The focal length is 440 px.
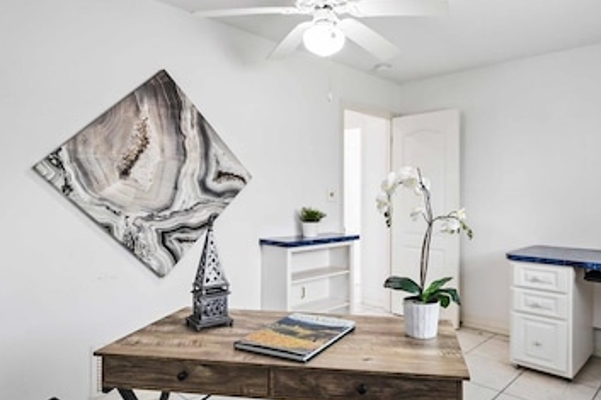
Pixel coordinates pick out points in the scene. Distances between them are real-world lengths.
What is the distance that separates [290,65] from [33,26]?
5.96 feet

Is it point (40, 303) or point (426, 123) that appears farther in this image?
point (426, 123)

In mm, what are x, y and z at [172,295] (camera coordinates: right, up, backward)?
(-804, -621, -3007)

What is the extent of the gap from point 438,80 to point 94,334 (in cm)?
367

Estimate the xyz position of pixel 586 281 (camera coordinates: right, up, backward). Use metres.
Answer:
(2.16, -0.61, -3.02)

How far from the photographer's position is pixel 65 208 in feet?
8.51

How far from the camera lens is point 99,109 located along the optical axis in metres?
2.70

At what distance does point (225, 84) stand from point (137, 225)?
1.19 m

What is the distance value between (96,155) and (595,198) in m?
3.59

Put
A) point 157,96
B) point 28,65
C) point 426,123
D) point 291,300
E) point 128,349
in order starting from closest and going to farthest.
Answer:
point 128,349, point 28,65, point 157,96, point 291,300, point 426,123

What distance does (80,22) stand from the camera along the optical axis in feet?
8.65

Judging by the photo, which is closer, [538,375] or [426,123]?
[538,375]

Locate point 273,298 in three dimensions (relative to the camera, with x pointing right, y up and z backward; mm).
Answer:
(-179, -763, -3455)

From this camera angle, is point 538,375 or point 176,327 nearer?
point 176,327

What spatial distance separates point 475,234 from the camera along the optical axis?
4076 mm

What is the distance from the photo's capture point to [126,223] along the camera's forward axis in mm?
2802

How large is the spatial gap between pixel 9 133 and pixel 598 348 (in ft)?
13.9

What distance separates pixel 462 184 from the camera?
163 inches

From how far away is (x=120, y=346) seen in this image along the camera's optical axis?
1.79m

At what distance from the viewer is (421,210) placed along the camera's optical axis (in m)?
1.72

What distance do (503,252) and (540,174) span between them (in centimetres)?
80

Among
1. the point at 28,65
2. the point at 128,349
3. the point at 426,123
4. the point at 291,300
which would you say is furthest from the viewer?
the point at 426,123

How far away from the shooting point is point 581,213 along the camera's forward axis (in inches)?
131
